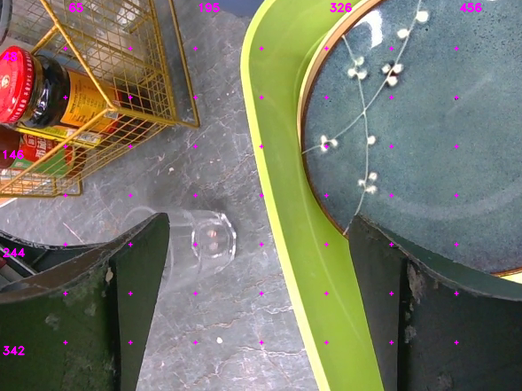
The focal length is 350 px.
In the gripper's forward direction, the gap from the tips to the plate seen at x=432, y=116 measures 11.1 centimeters.
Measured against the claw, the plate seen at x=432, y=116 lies right.
